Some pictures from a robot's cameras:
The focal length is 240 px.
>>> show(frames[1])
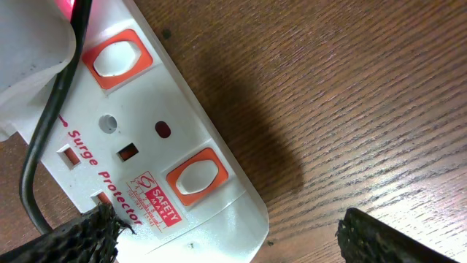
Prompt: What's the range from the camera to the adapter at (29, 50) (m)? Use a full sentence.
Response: The adapter at (29, 50) has a depth from the camera of 0.070 m.

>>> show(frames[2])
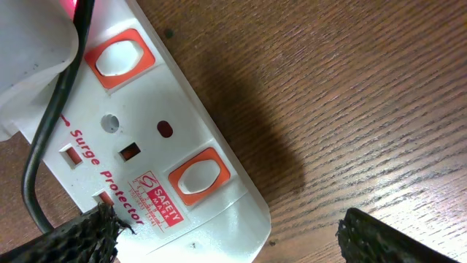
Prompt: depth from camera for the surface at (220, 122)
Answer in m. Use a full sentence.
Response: The picture puts the surface at (220, 122) at a depth of 0.114 m.

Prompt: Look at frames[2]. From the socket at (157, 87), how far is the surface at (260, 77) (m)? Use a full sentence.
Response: The direct distance between the socket at (157, 87) and the surface at (260, 77) works out to 0.046 m.

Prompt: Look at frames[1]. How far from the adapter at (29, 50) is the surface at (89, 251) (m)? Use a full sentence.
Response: The direct distance between the surface at (89, 251) and the adapter at (29, 50) works out to 0.066 m.

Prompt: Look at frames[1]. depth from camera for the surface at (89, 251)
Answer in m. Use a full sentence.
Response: The picture puts the surface at (89, 251) at a depth of 0.079 m.

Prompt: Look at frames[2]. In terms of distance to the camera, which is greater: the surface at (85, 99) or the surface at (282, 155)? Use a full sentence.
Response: When the surface at (85, 99) and the surface at (282, 155) are compared by camera distance, the farther is the surface at (282, 155).

